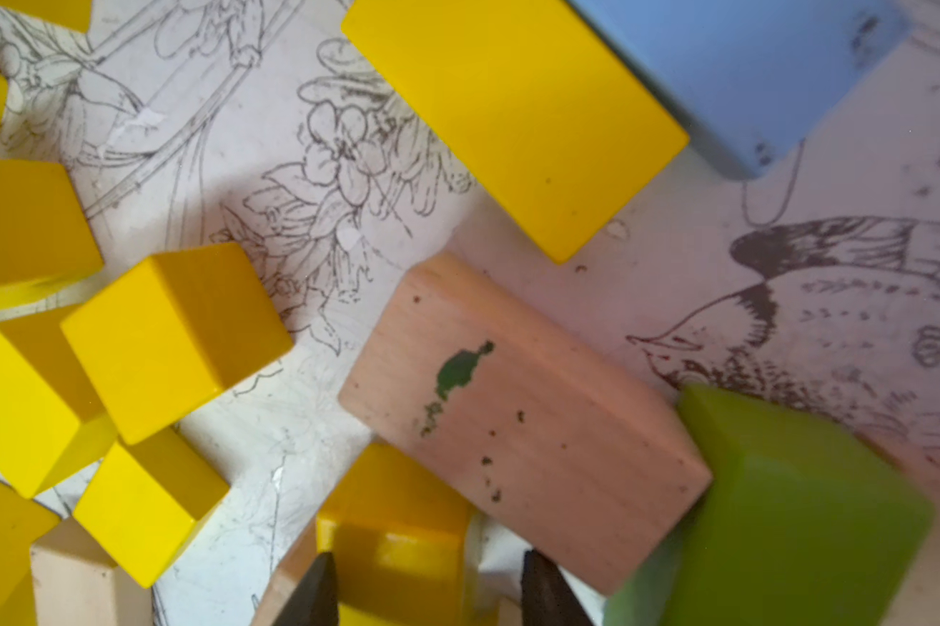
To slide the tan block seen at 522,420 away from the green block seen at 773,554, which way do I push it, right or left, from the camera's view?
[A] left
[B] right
A

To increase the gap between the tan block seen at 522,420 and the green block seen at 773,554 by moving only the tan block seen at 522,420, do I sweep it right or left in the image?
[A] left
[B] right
A

